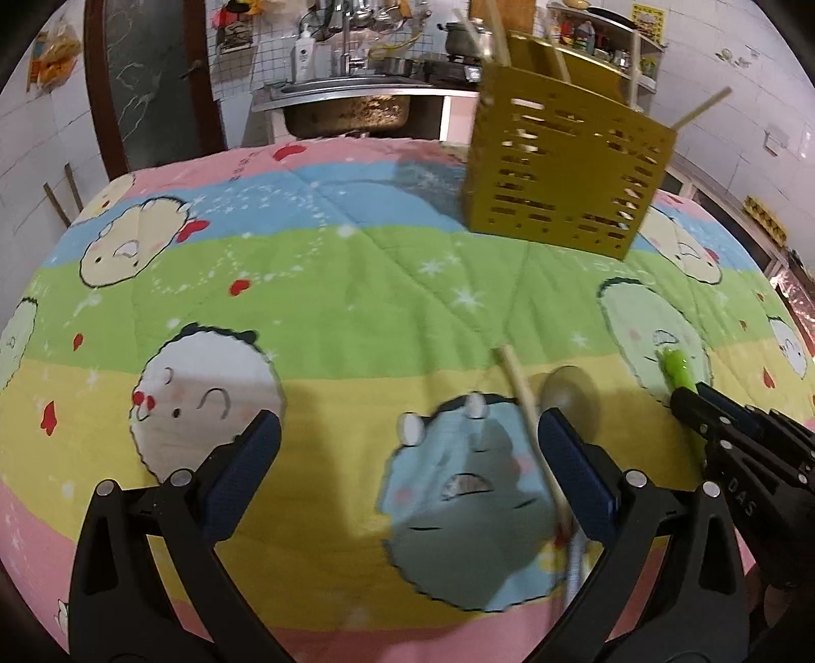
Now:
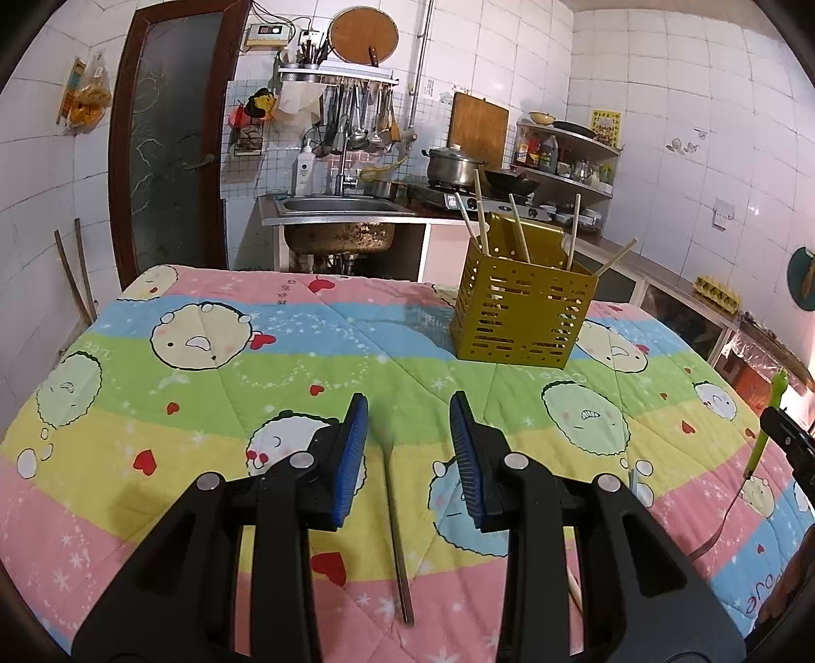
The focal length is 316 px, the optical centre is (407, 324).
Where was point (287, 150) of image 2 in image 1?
[283, 39]
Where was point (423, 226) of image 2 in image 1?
[441, 98]
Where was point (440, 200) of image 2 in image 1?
[461, 73]
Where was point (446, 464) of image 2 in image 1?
[426, 420]
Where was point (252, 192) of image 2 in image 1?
[249, 86]
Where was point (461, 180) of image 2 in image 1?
[485, 53]
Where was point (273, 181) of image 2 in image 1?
[270, 73]
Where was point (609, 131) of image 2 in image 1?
[651, 26]
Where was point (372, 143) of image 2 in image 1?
[379, 21]
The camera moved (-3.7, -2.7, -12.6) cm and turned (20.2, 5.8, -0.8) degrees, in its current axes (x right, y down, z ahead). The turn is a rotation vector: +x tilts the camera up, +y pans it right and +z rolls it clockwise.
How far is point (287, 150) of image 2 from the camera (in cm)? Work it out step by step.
Match in image 1: (283, 39)
Lens distortion: too large to triangulate
Depth by eye ~ 127.8 cm
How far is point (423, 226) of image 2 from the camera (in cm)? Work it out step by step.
Match in image 1: (441, 98)
Lens distortion: too large to triangulate
Depth by eye ~ 120.1 cm
